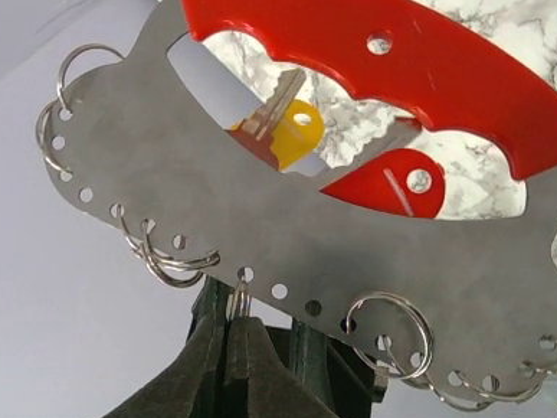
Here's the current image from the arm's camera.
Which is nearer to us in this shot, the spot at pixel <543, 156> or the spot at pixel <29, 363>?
The spot at pixel <543, 156>.
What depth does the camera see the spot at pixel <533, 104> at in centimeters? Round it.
14 centimeters.
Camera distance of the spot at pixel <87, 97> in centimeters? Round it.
16 centimeters.
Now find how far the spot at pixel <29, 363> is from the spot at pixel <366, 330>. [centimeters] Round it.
67 centimeters.
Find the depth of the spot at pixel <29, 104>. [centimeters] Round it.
79 centimeters.
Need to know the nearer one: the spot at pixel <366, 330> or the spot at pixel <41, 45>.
The spot at pixel <366, 330>.
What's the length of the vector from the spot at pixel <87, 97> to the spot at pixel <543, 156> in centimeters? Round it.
12 centimeters.
